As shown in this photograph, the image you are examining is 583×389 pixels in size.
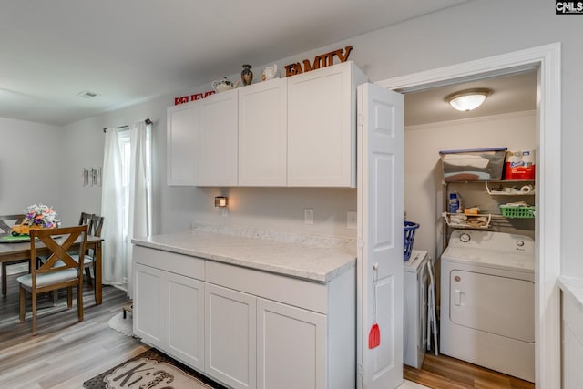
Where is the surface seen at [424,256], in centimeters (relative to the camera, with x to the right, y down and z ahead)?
(123, 57, 270)

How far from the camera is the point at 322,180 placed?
1939mm

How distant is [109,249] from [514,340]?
4.68 meters

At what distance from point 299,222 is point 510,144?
243cm

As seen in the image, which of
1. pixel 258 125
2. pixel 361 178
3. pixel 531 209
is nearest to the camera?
pixel 361 178

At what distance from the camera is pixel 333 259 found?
72.4 inches

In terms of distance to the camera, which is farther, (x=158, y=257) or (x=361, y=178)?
(x=158, y=257)

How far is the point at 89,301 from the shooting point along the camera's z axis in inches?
141

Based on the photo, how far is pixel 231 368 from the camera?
1.90 metres

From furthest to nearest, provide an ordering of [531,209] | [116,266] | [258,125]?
[116,266]
[531,209]
[258,125]

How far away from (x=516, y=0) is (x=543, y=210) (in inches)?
45.8

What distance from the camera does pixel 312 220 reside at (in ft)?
7.82

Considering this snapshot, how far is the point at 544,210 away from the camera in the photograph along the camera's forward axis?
1.55 m

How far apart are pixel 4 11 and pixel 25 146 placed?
409 centimetres

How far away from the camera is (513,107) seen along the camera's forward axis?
115 inches

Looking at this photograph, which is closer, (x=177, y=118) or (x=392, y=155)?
(x=392, y=155)

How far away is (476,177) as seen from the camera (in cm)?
293

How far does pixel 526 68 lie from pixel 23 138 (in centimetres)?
663

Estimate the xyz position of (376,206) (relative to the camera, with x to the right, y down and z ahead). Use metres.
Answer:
(0.53, 0.07, 1.80)

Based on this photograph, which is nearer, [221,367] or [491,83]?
[221,367]

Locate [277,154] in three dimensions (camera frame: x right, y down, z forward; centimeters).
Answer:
(-10, -30, 216)

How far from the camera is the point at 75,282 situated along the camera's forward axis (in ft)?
10.3

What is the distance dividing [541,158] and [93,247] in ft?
13.9
